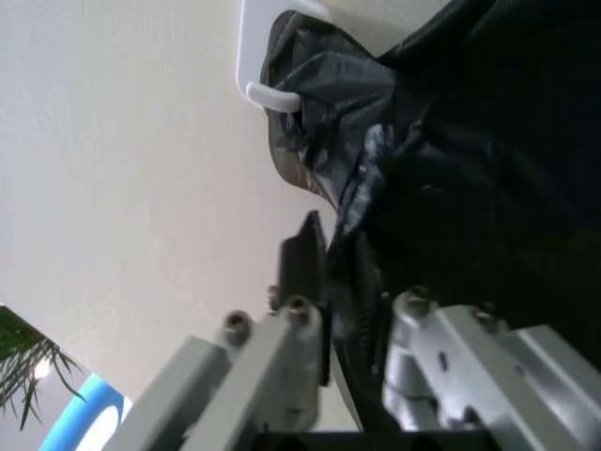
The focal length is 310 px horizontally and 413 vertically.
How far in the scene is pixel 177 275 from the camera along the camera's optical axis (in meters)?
0.308

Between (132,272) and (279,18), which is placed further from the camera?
(132,272)

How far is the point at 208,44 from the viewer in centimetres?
17.8

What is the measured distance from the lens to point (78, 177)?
304mm

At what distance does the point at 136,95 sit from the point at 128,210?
106mm

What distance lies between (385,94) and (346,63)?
1.8cm

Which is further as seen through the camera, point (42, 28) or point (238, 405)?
point (42, 28)

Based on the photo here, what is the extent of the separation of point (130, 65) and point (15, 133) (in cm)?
21.5

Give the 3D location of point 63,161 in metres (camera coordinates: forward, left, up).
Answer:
(0.303, 0.238, 0.049)

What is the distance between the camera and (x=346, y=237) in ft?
0.383

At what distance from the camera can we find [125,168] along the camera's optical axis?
26.6cm

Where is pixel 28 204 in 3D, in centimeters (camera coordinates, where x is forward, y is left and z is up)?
(37.5, 33.9, 2.0)

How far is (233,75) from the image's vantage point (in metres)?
0.181

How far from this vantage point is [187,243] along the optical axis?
27.6 cm

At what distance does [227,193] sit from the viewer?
227 millimetres

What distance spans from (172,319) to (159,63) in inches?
9.10

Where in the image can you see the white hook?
(273, 99)

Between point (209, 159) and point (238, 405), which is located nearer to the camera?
point (238, 405)
